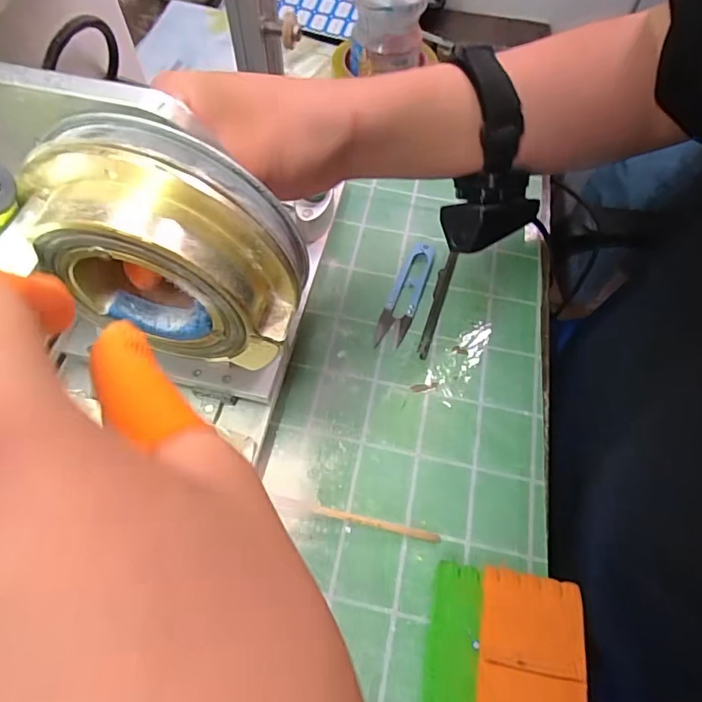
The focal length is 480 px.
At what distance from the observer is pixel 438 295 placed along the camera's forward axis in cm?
37.7

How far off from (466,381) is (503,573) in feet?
0.427

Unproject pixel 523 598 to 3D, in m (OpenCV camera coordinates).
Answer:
(0.094, 0.136, 0.265)

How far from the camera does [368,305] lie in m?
0.381

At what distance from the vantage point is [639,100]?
11.97 inches

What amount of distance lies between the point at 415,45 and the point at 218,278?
34.9cm

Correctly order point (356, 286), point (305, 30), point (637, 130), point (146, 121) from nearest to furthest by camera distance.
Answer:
1. point (146, 121)
2. point (637, 130)
3. point (356, 286)
4. point (305, 30)

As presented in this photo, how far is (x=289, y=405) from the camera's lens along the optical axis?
0.340 m

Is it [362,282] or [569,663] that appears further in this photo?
[362,282]

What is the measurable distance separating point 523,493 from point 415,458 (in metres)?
0.073

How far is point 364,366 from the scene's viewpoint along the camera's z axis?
1.167 ft

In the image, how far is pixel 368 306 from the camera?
38.1 centimetres

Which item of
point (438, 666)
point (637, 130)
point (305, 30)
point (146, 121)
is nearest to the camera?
point (146, 121)

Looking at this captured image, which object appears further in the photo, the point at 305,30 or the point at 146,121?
the point at 305,30

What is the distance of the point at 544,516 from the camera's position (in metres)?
0.310

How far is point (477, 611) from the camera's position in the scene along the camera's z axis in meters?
0.276

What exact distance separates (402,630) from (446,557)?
0.048 m

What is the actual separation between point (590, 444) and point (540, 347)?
0.079m

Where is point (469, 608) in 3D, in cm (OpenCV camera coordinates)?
(6.8, 14.7, 27.7)

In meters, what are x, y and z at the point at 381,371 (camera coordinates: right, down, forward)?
(0.022, 0.015, 0.354)

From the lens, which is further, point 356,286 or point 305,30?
point 305,30

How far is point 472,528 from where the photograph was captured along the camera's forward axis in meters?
0.303

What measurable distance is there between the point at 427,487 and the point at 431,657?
94 mm
